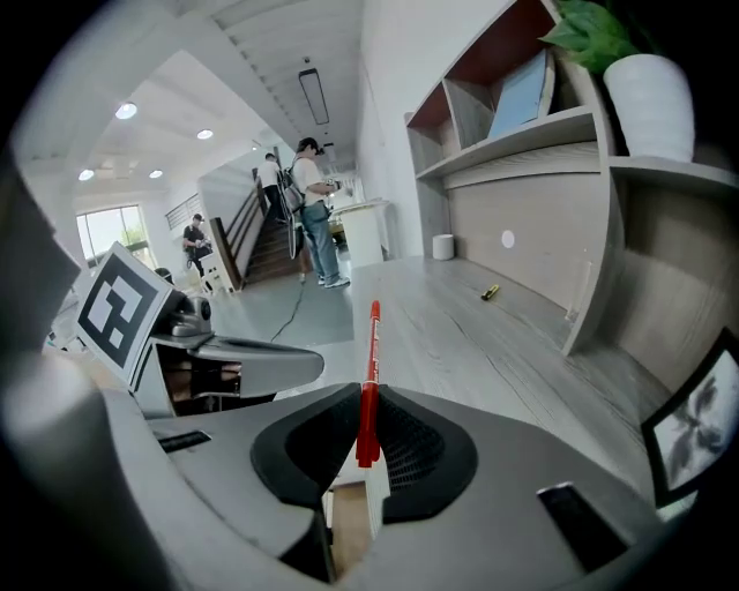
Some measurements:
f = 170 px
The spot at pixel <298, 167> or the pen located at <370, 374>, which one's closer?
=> The pen located at <370, 374>.
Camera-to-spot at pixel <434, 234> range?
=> 68.1 centimetres.
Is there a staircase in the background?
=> Yes, there's a staircase with a railing in the background.
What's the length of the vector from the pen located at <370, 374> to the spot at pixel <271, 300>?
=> 214.4 centimetres.
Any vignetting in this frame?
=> Yes, the corners go black, as with a fisheye lens.
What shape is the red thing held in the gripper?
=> It's long and thin, like a stick.
